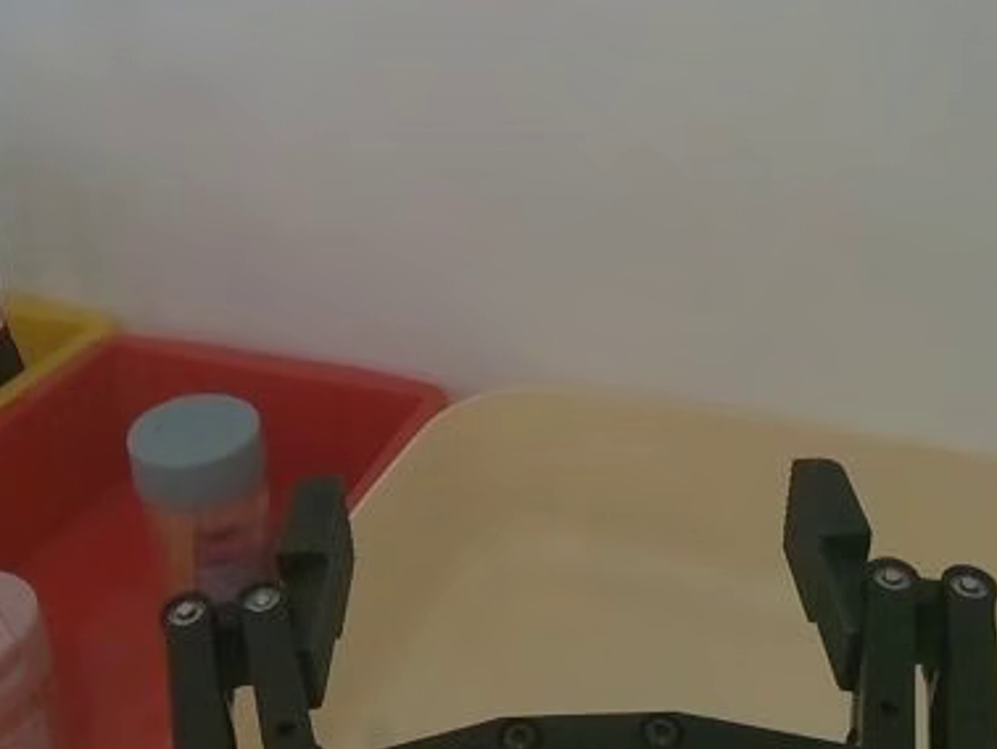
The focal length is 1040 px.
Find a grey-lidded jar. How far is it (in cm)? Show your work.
Pixel: (196, 449)
Edge pixels: (148, 507), (265, 488)
Size in the image = √((265 - 148)² + (507 - 488)²) = 119 px
Real size ≈ 4.3 cm
Distance from the camera = focal length · real size / size in the image = 1040 · 4.3 / 119 = 37.6 cm
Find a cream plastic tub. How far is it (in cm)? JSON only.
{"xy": [571, 549], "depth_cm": 44.7}
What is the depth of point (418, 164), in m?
0.433
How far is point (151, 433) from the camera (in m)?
0.392
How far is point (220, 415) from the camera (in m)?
0.403
